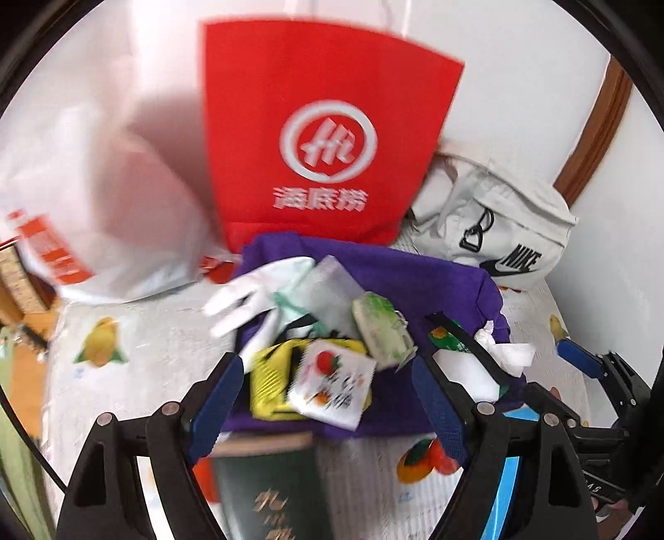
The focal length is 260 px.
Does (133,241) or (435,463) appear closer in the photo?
(133,241)

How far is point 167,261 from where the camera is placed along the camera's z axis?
22.7 cm

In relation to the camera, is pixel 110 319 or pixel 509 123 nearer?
pixel 110 319

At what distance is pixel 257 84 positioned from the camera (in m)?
0.146

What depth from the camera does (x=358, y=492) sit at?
0.607ft

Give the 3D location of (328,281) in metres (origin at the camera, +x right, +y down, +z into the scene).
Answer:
(0.001, -0.008, 0.263)

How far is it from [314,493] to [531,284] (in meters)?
0.473

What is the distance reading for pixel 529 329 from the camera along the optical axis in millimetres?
335

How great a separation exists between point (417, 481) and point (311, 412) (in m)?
0.144

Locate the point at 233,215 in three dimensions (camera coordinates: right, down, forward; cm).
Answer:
(-10.5, -8.2, 26.4)

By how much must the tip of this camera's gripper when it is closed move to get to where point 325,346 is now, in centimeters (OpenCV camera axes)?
(-0.2, 1.5, 8.5)

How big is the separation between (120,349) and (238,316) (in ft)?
0.529

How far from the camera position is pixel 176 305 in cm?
25.7

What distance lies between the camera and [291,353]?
0.212m

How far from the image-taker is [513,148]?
34.0cm

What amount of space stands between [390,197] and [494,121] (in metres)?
0.280

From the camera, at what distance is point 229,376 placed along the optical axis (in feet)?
0.301

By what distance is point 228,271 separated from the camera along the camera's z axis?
0.971ft

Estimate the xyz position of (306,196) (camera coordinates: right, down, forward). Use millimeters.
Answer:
(-22, -96, 254)

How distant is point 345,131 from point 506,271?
1.015 ft

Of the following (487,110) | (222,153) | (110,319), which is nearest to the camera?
(222,153)

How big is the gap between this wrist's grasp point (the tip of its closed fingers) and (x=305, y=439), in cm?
8.0

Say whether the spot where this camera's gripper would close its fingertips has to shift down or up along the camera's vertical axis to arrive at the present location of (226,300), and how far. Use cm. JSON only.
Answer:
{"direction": "up", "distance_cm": 2.4}

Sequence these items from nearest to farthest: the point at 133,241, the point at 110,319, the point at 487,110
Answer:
the point at 133,241 < the point at 110,319 < the point at 487,110

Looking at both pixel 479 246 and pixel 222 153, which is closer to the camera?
pixel 222 153

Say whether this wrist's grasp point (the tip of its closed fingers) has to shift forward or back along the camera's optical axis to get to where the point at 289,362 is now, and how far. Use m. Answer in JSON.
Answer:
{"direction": "forward", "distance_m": 0.078}

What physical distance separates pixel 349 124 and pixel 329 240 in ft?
0.461
